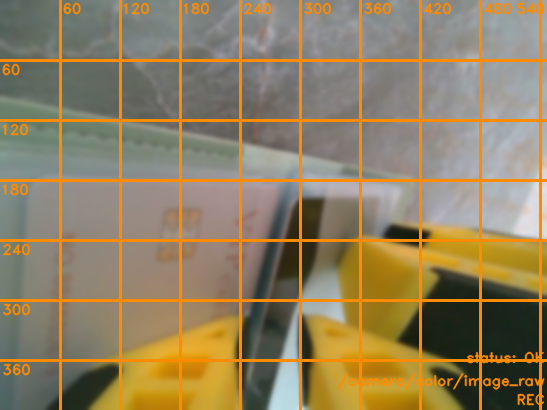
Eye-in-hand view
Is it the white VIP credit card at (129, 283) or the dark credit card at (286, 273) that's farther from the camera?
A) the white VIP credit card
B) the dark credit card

B

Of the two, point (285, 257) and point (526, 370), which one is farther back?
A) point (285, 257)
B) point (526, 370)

A

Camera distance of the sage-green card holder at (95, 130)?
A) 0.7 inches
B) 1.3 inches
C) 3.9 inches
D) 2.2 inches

D

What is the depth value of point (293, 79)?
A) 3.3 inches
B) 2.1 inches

A

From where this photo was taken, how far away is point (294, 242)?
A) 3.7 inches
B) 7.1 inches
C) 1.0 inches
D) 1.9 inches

A

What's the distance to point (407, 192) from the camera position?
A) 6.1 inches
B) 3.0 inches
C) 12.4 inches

A

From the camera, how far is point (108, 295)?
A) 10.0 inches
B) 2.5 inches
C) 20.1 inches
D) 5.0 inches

B

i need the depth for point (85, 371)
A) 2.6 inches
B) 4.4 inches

A

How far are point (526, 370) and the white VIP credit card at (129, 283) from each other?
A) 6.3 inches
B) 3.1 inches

B

